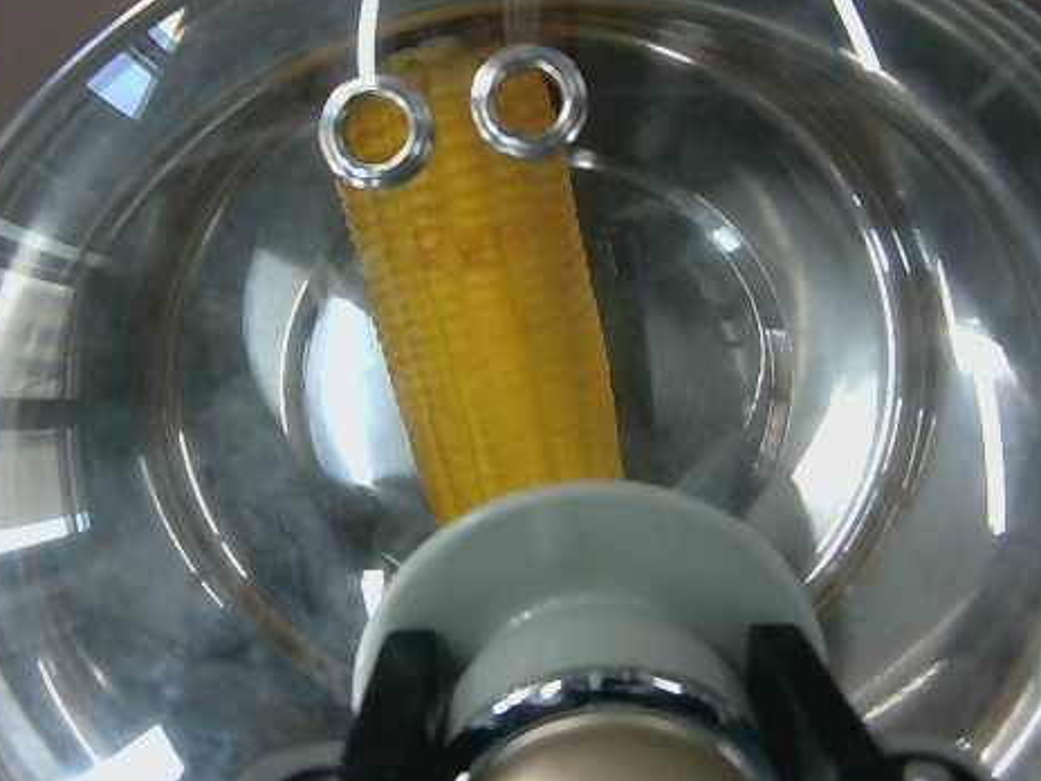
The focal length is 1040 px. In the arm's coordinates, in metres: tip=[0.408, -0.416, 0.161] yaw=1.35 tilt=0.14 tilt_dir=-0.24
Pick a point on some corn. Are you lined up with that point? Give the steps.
Corn: pixel (470, 252)
Going straight down, the gripper lands at: (569, 499)
Error right in the image ≈ -0.020 m
Error up in the image ≈ 0.055 m
Image right, in the arm's axes = (cos(yaw), sin(yaw)) = (cos(1.35), sin(1.35)) = (0.219, 0.976)
Image up, in the arm's axes = (-sin(yaw), cos(yaw)) = (-0.976, 0.219)
Move = error right · image right + error up · image up = -0.020 · (0.219, 0.976) + 0.055 · (-0.976, 0.219) = (-0.058, -0.007) m
New position = tip + move = (0.408, -0.416) + (-0.058, -0.007) = (0.350, -0.423) m
Length of the move = √((-0.058)² + (-0.007)²) = 0.058 m
Lined up (within 0.02 m)? 0.058 ≥ 0.02, so no
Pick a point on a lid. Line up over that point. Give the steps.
Lid: pixel (878, 292)
Going straight down, the gripper lands at: (569, 499)
Error right in the image ≈ 0.077 m
Error up in the image ≈ 0.036 m
Image right, in the arm's axes = (cos(yaw), sin(yaw)) = (cos(1.35), sin(1.35)) = (0.219, 0.976)
Image up, in the arm's axes = (-sin(yaw), cos(yaw)) = (-0.976, 0.219)
Move = error right · image right + error up · image up = 0.077 · (0.219, 0.976) + 0.036 · (-0.976, 0.219) = (-0.018, 0.083) m
New position = tip + move = (0.408, -0.416) + (-0.018, 0.083) = (0.390, -0.333) m
Length of the move = √((-0.018)² + 0.083²) = 0.085 m
Lined up already (within 0.02 m)? 0.085 ≥ 0.02, so no
